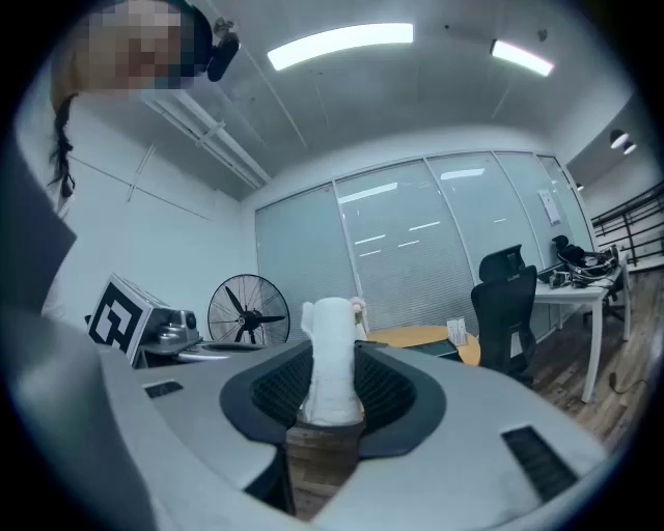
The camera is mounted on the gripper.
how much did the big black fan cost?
can't tell from a photo

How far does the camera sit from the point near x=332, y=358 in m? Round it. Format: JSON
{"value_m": 0.1}

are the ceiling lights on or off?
the ceiling lights are on.

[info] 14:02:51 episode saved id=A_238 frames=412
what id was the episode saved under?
the episode was saved under id A_238.

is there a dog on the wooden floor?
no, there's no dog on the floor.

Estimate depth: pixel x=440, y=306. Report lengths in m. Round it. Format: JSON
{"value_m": 1.3}

